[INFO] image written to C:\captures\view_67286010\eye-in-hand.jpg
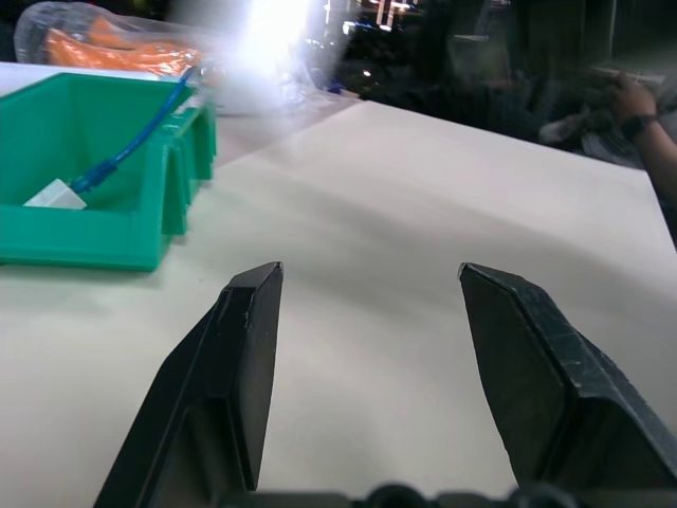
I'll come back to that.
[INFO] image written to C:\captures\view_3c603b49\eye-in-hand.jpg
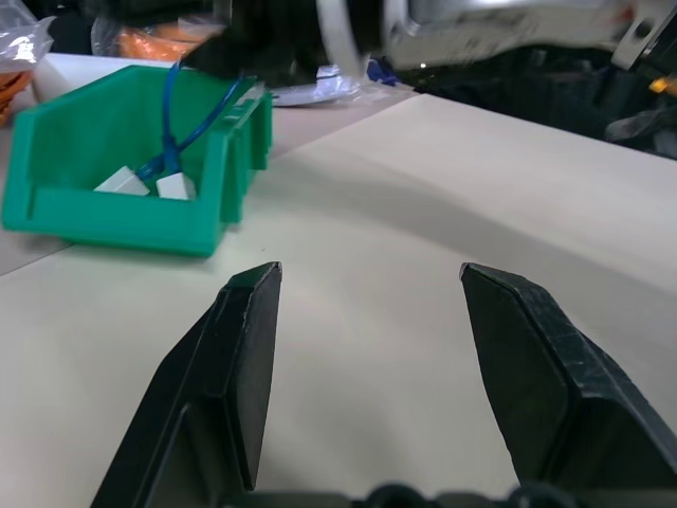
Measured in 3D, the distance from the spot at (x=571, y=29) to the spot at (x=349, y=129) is 304 millimetres.
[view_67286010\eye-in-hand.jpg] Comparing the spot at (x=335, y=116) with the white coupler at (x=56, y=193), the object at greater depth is the spot at (x=335, y=116).
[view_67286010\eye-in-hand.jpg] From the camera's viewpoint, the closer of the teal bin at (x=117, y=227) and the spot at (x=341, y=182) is the teal bin at (x=117, y=227).
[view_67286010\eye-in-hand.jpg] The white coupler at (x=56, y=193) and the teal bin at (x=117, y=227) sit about 70 millimetres from each other.
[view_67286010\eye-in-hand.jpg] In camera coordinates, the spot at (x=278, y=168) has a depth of 400 millimetres.
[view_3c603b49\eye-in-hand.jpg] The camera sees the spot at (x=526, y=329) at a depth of 71 millimetres.
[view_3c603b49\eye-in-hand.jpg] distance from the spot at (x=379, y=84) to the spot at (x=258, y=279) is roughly 644 millimetres
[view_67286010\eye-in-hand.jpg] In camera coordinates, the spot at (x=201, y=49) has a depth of 493 millimetres.
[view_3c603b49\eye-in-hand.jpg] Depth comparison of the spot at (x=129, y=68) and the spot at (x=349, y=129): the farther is the spot at (x=349, y=129).
